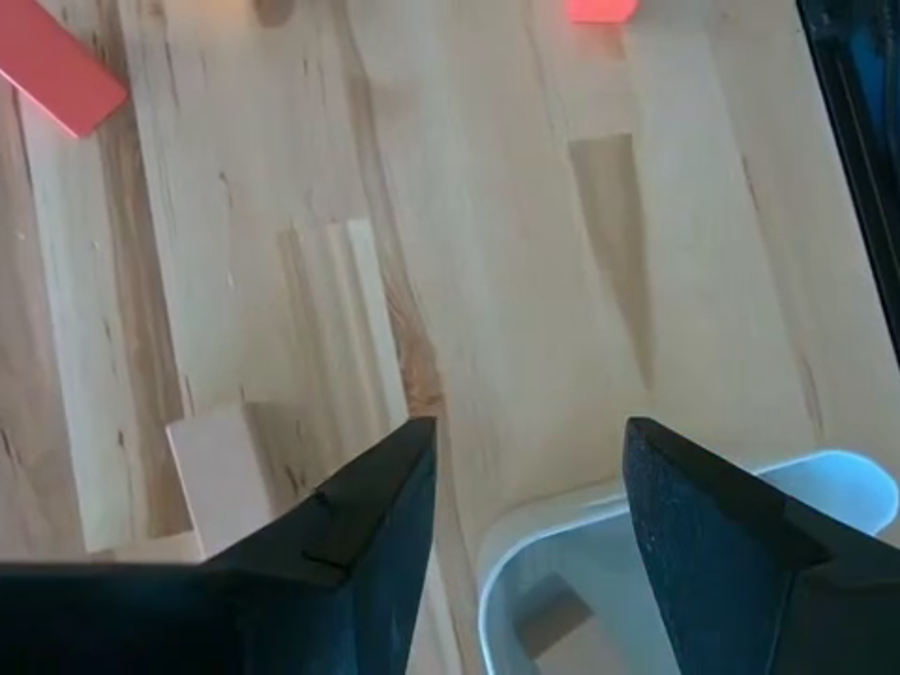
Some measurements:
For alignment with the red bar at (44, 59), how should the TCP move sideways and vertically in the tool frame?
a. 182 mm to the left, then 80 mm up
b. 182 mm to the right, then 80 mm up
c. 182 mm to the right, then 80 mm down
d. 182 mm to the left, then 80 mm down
a. 182 mm to the left, then 80 mm up
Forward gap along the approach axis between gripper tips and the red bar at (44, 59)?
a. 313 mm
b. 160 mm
b. 160 mm
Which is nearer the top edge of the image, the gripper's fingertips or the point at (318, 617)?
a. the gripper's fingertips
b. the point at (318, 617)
a. the gripper's fingertips
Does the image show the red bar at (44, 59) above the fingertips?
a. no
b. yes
b. yes
